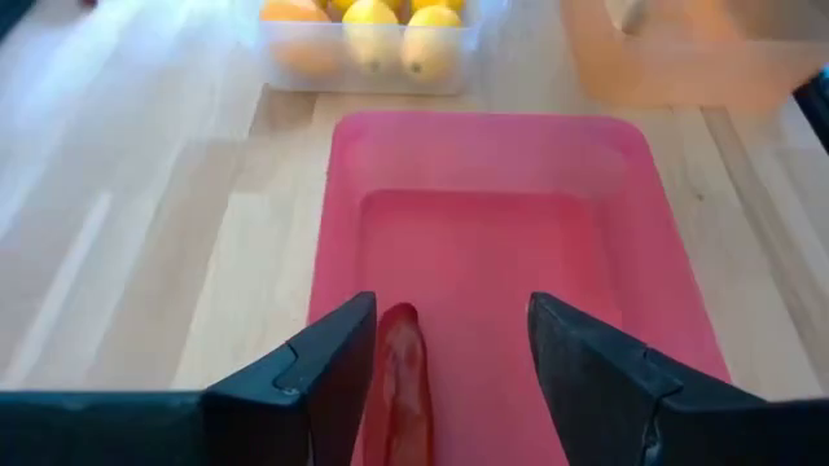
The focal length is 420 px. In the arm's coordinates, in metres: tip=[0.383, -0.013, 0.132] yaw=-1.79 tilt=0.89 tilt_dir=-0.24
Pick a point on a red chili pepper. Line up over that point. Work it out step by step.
Red chili pepper: at (398, 427)
Going straight down, the gripper lands at: (433, 400)
Gap right in the picture ≈ -0.017 m
Gap up in the picture ≈ -0.014 m
Picture right, in the arm's axes = (cos(yaw), sin(yaw)) = (cos(-1.79), sin(-1.79)) = (-0.217, -0.976)
Picture up, in the arm's axes = (-sin(yaw), cos(yaw)) = (0.976, -0.217)
Move = gap right × picture right + gap up × picture up = -0.017 × (-0.217, -0.976) + (-0.014) × (0.976, -0.217) = (-0.010, 0.020) m
New position = tip + move = (0.383, -0.013) + (-0.010, 0.020) = (0.373, 0.007) m
Length of the move = √((-0.010)² + 0.020²) = 0.022 m
Already lined up (within 0.02 m)? 0.022 ≥ 0.02, so no
